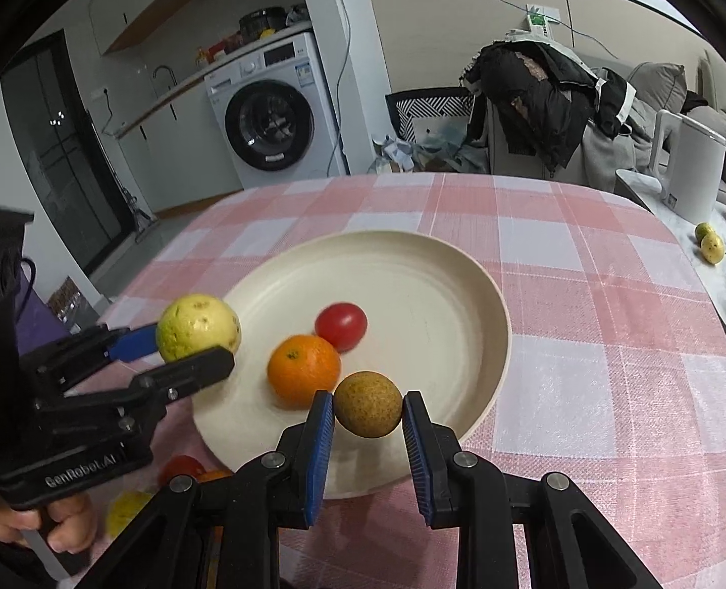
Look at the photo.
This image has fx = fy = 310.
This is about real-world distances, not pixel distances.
The straight-line distance between the point at column 124, row 338 and the point at column 295, row 277 is 144 millimetres.
The point at column 295, row 277 has a depth from the camera of 253 millimetres.
As far as I can tell, the point at column 124, row 338 is 147 millimetres from the camera.
